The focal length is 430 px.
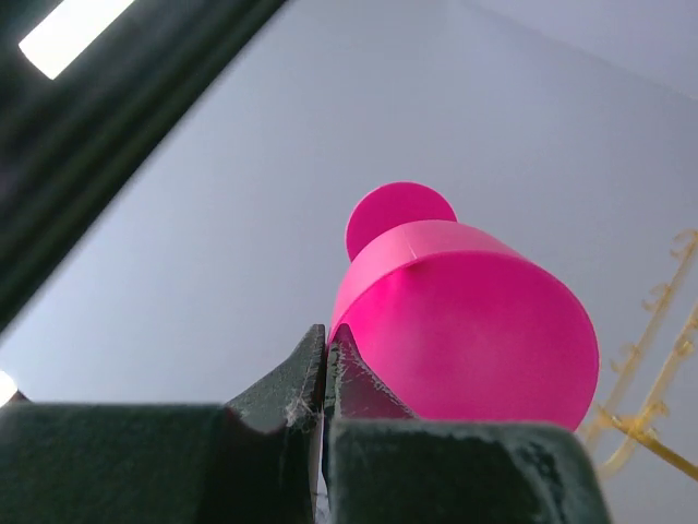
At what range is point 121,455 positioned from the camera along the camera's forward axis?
0.031 m

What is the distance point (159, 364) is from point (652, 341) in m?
0.876

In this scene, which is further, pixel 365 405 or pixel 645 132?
pixel 645 132

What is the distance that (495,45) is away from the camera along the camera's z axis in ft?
2.979

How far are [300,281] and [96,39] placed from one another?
1400mm

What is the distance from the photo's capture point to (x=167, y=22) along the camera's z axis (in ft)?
5.744

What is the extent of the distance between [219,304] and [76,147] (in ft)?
4.559

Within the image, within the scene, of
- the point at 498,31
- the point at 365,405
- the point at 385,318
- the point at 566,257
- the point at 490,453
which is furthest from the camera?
the point at 498,31

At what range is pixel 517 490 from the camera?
0.030 metres

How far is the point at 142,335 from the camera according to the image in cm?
80.3

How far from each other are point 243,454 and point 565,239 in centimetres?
84.3

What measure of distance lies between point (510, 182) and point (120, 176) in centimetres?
172.2

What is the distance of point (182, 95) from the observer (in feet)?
6.316

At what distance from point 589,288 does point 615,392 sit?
17.8 centimetres

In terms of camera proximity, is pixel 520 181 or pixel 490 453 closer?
pixel 490 453

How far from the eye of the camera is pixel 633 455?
0.679 meters

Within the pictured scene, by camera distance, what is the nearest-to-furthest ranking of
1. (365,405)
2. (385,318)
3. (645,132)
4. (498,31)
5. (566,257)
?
(365,405) → (385,318) → (566,257) → (645,132) → (498,31)

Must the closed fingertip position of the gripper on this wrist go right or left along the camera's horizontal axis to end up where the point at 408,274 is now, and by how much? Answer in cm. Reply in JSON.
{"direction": "right", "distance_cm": 3.2}

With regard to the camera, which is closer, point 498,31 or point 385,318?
point 385,318

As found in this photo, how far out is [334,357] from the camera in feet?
0.369

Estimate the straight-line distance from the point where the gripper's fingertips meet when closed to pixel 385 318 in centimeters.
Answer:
4.5

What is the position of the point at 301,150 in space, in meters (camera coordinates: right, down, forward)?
(-0.110, -0.239, 0.878)

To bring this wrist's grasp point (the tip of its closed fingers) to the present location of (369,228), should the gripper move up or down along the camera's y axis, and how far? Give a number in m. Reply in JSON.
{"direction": "up", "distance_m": 0.048}

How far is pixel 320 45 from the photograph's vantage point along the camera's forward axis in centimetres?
94.6

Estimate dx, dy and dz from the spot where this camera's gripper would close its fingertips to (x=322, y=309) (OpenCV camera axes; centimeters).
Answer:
(-5.1, 5.5, 63.3)

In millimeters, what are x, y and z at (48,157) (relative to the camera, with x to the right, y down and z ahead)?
(-1200, -423, 1644)

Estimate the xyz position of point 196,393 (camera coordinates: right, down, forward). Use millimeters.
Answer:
(-286, 231, 765)
